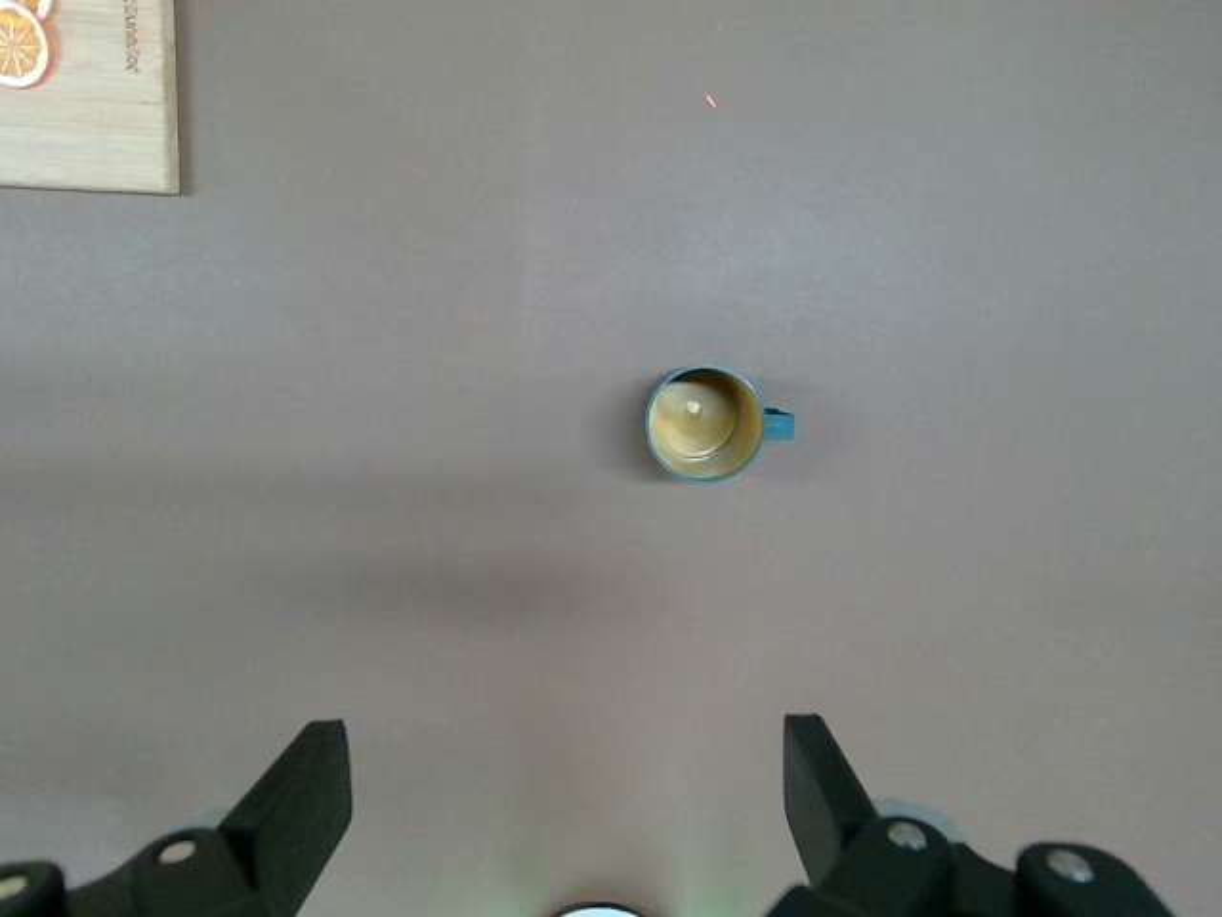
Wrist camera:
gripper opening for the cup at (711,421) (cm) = 9
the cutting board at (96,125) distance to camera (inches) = 22
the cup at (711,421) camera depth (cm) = 60
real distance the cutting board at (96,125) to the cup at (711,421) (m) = 0.52
